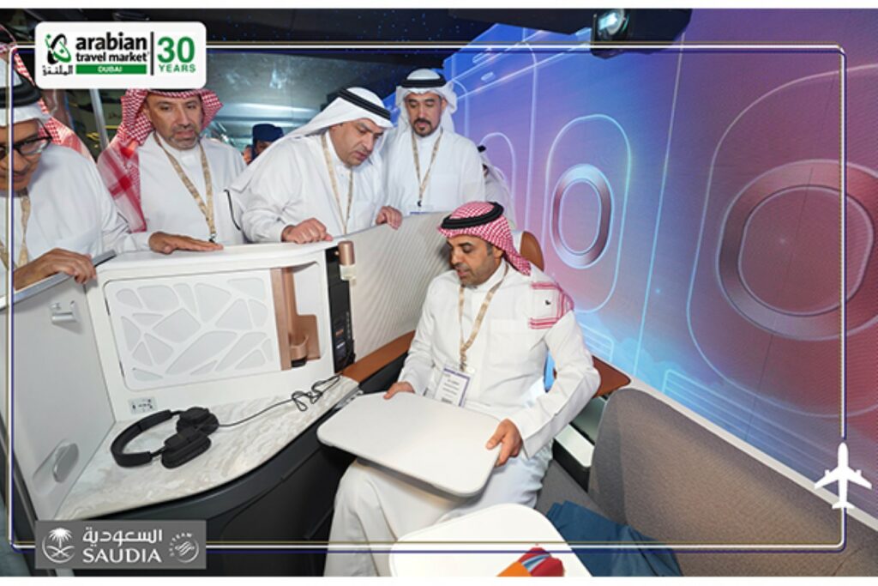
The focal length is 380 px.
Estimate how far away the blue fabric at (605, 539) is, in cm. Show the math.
Opposite edges: (546, 515), (682, 575)
Actual size across the line of sight ≈ 39.1 cm
Size in the image = √((682 − 546)² + (575 − 515)²) = 149 px
Distance = focal length × actual size / size in the image = 380 × 39.1 / 149 = 99.7 cm
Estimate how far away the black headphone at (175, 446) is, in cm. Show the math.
Opposite edges: (111, 443), (216, 430)
Actual size across the line of sight ≈ 25.1 cm
Size in the image = √((216 − 111)² + (443 − 430)²) = 106 px
Distance = focal length × actual size / size in the image = 380 × 25.1 / 106 = 90.0 cm
